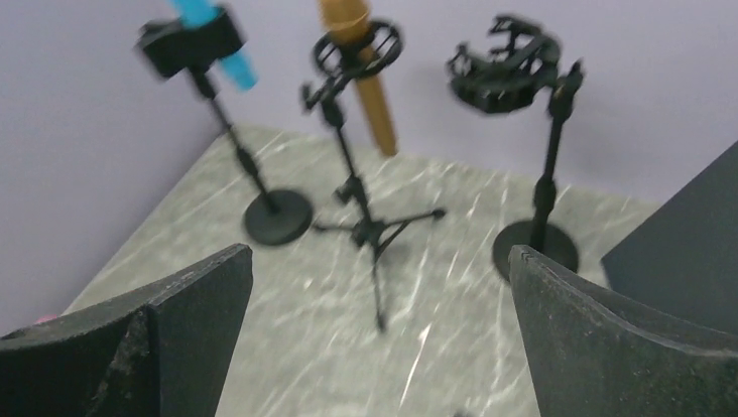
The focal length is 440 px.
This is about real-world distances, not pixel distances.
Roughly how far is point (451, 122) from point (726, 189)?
0.357 metres

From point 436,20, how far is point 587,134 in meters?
0.246

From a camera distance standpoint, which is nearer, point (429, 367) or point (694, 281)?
point (694, 281)

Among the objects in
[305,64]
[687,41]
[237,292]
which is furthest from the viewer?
[305,64]

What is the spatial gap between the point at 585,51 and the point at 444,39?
0.552ft

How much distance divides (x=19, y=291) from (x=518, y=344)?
0.676 m

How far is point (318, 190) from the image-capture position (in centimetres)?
71.7

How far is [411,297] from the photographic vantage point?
0.568 meters

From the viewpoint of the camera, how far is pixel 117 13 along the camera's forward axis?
2.195ft

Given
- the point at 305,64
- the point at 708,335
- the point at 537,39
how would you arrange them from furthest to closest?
the point at 305,64 → the point at 537,39 → the point at 708,335

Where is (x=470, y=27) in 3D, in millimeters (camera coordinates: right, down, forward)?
(122, -218, 514)

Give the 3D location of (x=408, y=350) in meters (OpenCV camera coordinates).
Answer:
(0.049, 0.170, 0.526)

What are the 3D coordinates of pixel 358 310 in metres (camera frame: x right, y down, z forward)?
(-0.013, 0.132, 0.572)

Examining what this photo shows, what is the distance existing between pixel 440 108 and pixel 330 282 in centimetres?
29.4

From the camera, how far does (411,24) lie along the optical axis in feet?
1.795

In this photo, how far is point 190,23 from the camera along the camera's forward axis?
432mm

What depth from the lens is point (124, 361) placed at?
8.5cm

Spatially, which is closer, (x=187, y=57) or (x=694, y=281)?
(x=694, y=281)

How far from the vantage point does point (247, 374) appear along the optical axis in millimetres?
549

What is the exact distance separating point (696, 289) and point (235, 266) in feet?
1.389

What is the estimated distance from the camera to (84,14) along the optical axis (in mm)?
627

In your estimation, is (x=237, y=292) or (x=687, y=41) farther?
(x=687, y=41)

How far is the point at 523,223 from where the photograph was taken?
58.5 cm
